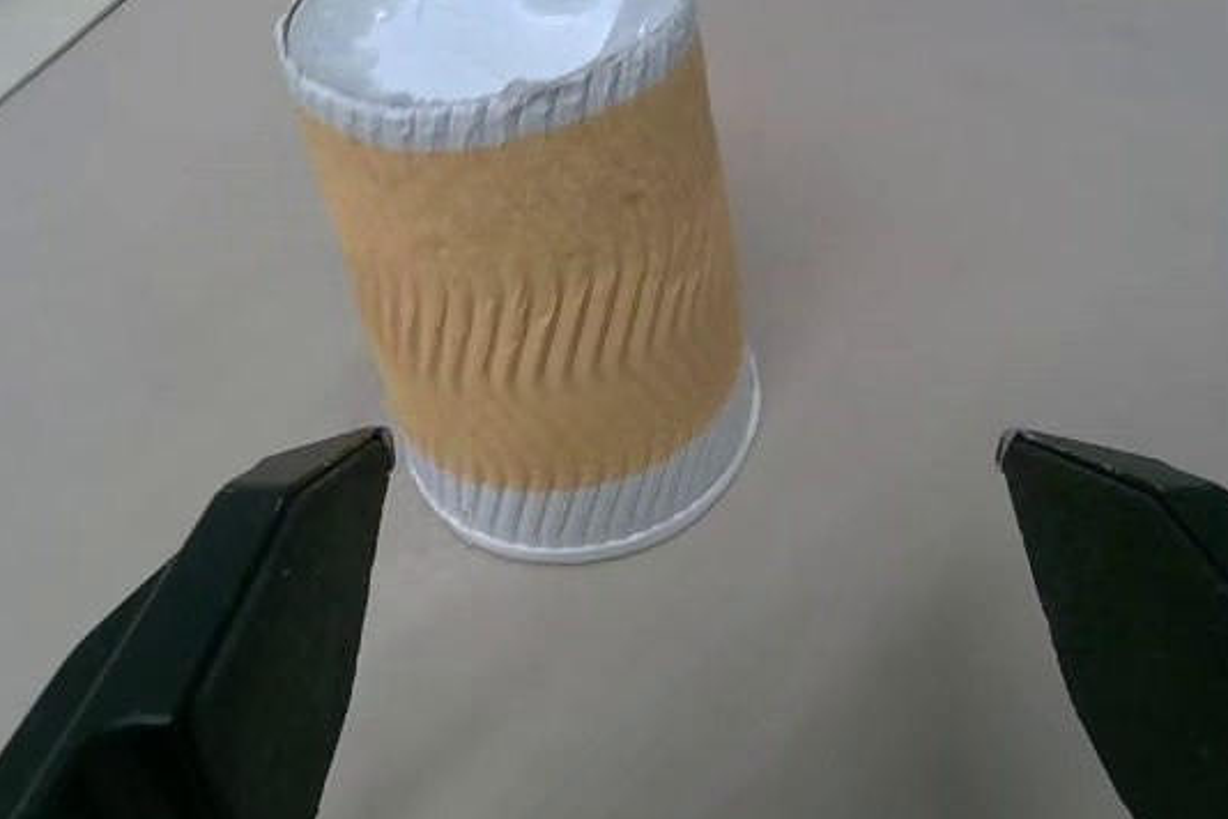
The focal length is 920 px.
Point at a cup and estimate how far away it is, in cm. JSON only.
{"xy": [493, 65], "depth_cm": 11.7}
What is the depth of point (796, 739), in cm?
13.6
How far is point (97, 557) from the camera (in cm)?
17.4
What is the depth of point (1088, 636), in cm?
8.7
